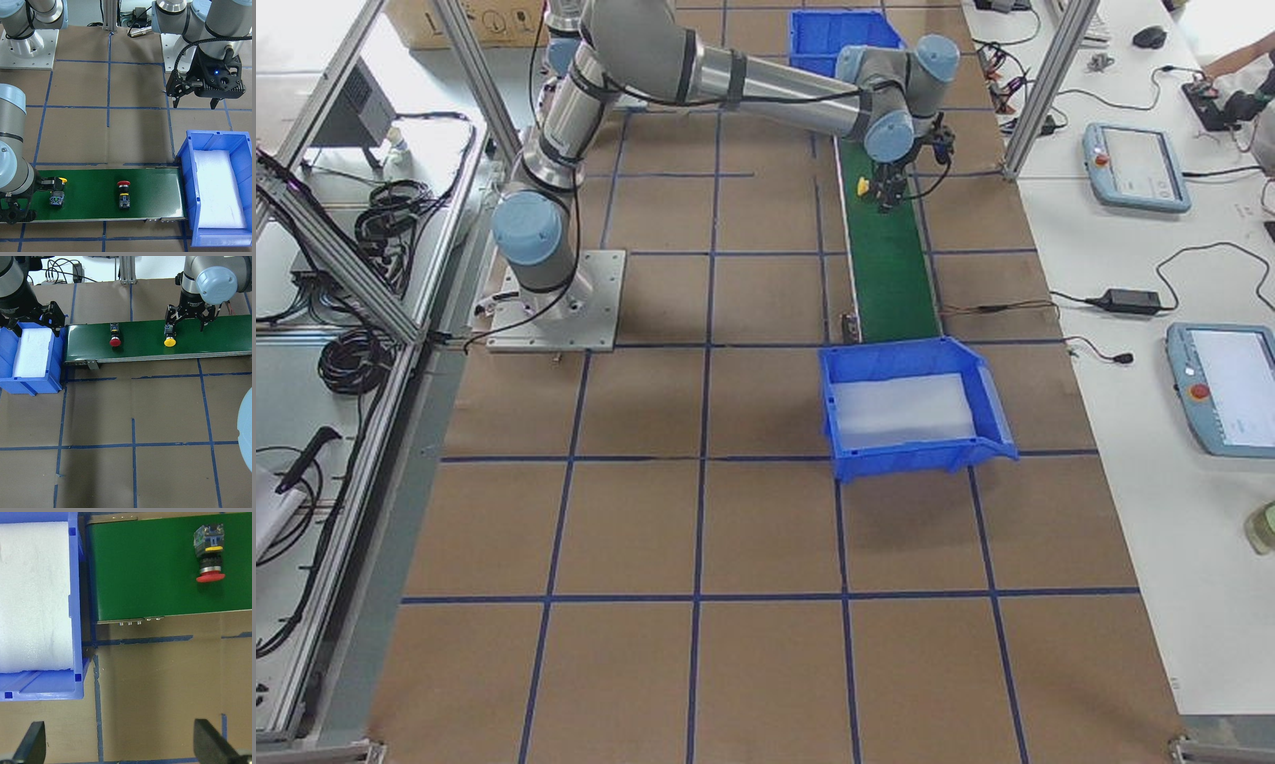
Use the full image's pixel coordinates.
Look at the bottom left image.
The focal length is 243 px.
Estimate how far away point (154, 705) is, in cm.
45.8
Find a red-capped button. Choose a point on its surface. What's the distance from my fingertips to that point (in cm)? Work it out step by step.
Where the fingertips would meet: at (117, 726), depth ≈ 16.0 cm
Red-capped button: at (209, 554), depth ≈ 35.7 cm
Ahead = object depth - fingertip depth = 35.7 - 16.0 = 19.7 cm
Right of the fingertips ≈ 15.0 cm
Down from the fingertips ≈ -18.1 cm
Straight-line distance = √(ahead² + right² + down²) = √(19.7² + 15.0² + (-18.1)²) = 30.7 cm
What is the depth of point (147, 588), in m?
0.382
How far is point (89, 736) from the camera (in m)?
0.466
